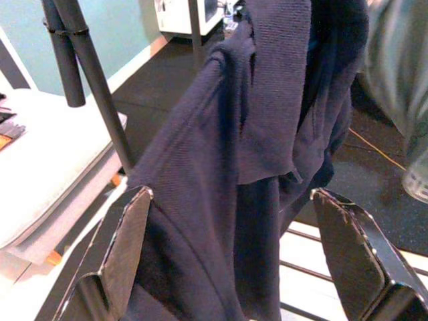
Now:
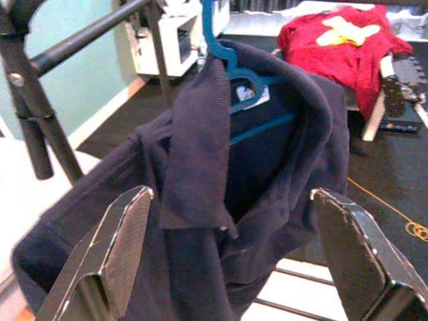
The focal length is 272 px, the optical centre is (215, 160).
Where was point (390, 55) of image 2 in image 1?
out of view
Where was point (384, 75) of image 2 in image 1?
out of view
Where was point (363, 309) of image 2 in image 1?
on the gripper
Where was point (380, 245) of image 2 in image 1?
on the gripper
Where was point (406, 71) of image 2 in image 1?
out of view
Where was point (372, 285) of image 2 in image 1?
on the gripper
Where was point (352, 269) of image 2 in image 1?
on the gripper
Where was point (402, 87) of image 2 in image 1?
out of view
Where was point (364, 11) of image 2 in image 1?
out of view
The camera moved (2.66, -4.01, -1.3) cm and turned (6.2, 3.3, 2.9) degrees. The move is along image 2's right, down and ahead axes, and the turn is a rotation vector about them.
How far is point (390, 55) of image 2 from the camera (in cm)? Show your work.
Same point in image 1: out of view, so can't triangulate
Estimated depth ≈ 103.5 cm
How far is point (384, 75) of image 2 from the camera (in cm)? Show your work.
Same point in image 1: out of view, so can't triangulate
Estimated depth ≈ 99.6 cm
